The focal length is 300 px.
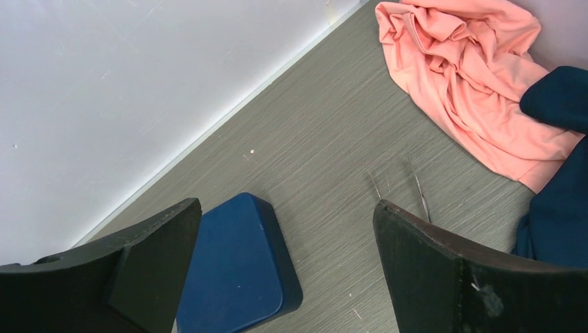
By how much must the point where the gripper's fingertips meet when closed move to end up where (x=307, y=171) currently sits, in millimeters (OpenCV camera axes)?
(32, -16, 359)

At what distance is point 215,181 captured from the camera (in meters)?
0.590

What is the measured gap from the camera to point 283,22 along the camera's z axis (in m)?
0.552

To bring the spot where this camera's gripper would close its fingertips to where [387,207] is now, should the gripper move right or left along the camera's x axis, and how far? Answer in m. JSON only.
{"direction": "right", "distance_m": 0.045}

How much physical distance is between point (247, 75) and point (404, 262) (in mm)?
554

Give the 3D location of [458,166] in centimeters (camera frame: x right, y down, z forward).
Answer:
(23.1, -0.5, 40.9)

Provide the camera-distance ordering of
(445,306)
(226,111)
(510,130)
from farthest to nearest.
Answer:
(226,111)
(510,130)
(445,306)

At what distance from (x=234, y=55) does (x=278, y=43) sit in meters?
0.090

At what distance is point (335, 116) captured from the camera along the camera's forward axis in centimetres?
52.0

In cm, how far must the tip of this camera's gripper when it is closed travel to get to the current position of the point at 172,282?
6.0

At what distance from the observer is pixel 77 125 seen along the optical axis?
515 mm

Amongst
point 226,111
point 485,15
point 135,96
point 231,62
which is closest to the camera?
point 485,15

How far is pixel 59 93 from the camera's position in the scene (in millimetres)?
465

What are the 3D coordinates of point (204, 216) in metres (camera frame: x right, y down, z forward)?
(-0.138, 0.074, 0.486)

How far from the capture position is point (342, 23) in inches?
23.04

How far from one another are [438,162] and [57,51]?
56.6 centimetres

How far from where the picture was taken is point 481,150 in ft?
1.291

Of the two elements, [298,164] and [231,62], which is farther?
[231,62]

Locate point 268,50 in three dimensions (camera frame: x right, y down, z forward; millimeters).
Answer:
(-42, -233, 580)

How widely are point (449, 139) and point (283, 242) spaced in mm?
289

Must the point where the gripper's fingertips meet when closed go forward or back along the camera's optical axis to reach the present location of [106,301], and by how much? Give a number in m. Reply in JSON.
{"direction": "back", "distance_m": 0.074}

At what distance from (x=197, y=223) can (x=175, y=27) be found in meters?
0.432

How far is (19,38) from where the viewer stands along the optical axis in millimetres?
394

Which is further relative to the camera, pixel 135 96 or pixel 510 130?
pixel 135 96

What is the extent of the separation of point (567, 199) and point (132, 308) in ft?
1.301

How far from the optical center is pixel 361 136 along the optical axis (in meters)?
0.487

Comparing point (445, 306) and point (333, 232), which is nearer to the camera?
point (445, 306)
